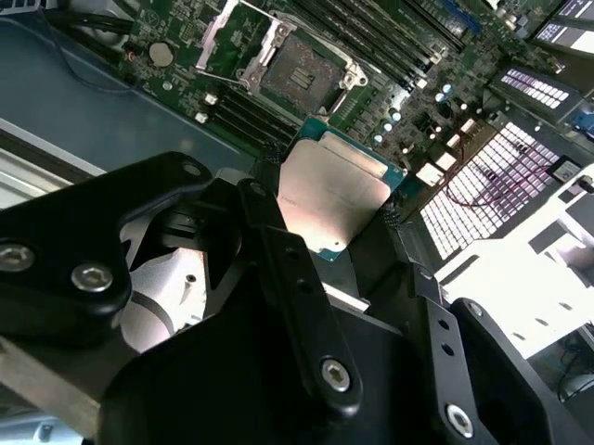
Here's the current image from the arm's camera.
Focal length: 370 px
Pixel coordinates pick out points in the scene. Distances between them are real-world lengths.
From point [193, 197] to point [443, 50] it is 29.8 centimetres.
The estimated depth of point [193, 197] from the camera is 10.0 centimetres.
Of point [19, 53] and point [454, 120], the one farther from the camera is point [454, 120].
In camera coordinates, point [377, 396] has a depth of 7.0 centimetres.
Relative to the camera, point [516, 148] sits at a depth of 28.8 centimetres.
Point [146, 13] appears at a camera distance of 30.3 centimetres.
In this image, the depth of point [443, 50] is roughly 31.3 centimetres.
